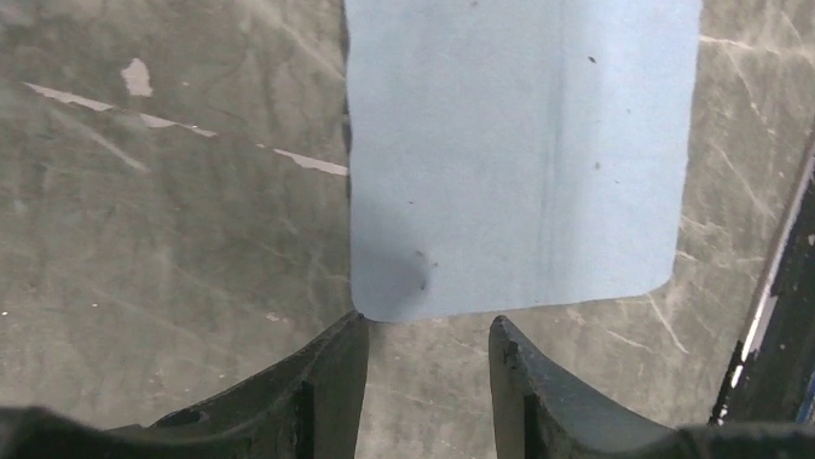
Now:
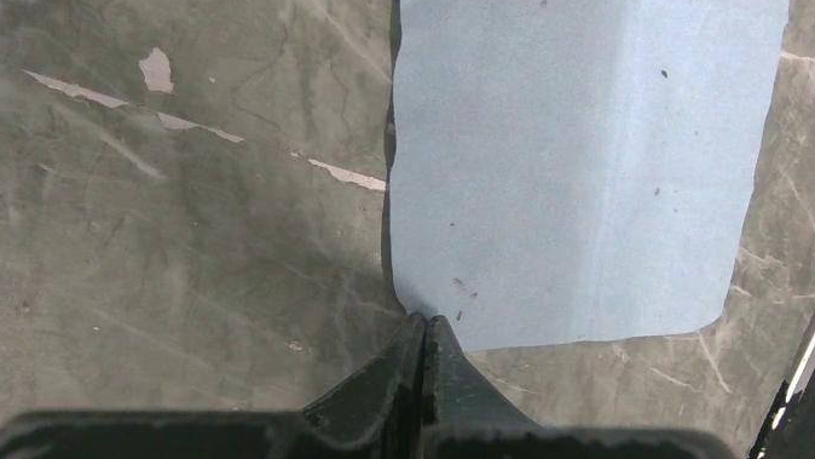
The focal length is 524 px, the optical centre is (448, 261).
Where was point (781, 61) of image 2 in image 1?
[701, 43]
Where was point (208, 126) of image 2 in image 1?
[184, 124]
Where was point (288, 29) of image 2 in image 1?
[249, 37]
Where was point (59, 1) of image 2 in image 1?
[52, 23]
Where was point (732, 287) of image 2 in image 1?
[677, 253]
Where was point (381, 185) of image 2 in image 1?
[341, 170]
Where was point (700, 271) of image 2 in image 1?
[645, 239]
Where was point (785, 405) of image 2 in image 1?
[742, 363]
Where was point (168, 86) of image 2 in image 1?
[148, 90]
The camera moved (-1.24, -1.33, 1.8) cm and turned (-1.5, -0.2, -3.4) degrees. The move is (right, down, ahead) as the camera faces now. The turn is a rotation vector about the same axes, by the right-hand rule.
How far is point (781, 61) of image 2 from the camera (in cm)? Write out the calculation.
Match in image 1: (701, 43)
Lens distortion: small
Without the rotation = (701, 43) rotated by (1.5, 0.2, 3.4) degrees = (719, 42)
Shift in x = 719 − 781 = -62 px
Pixels from centre = 719 − 448 = 271 px
Depth = (focal length × move right − pixels from centre × move ahead) / shift = (524 × (-1.24) − 271 × 1.8) / (-62) = (-649.76 − 487.8) / (-62) = -1137.56 / (-62) = 18.3 cm
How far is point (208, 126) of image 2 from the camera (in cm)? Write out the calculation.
Match in image 1: (184, 124)
Lens distortion: small
Without the rotation = (184, 124) rotated by (1.5, 0.2, 3.4) degrees = (193, 94)
Shift in y = 94 − 126 = -32 px
Pixels from centre = 94 − 261 = -167 px
Depth = (focal length × move down − pixels from centre × move ahead) / shift = (524 × (-1.33) − (-167) × 1.8) / (-32) = (-696.92 − (-300.6)) / (-32) = -396.32 / (-32) = 12.4 cm
